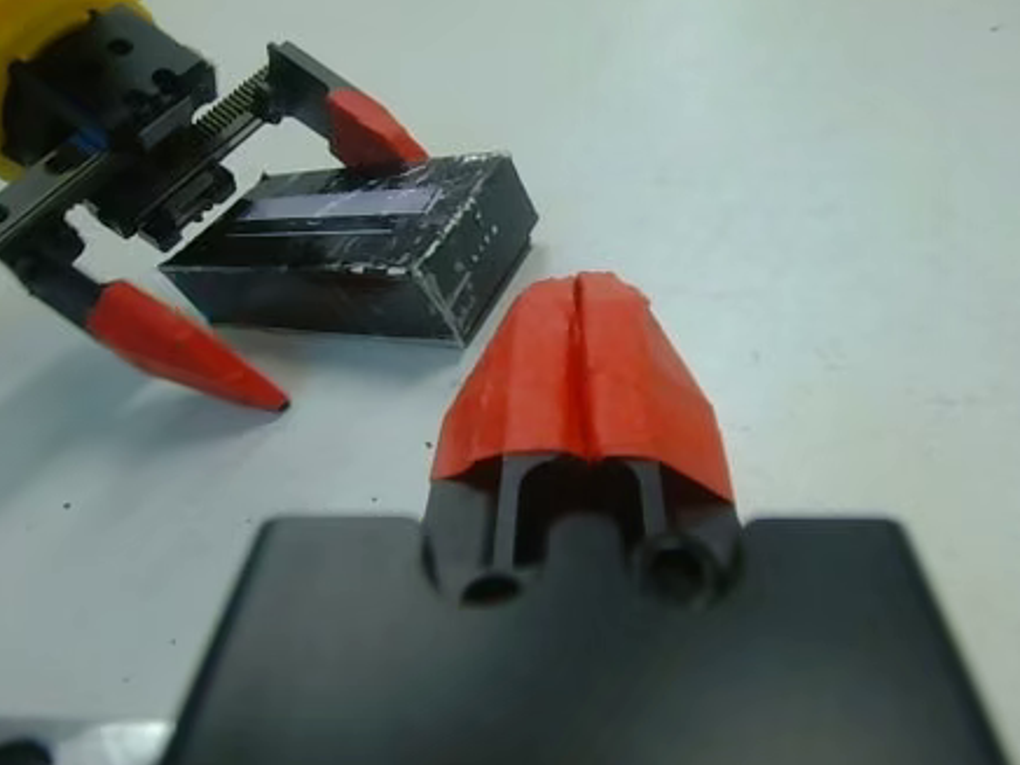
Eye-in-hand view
What's your best estimate of how long the box @ <405, 253> is? Report lengths in cm. 11.4 centimeters
Find the distance between the box @ <405, 253> and the camera. Report lengths in cm. 18.4 centimeters
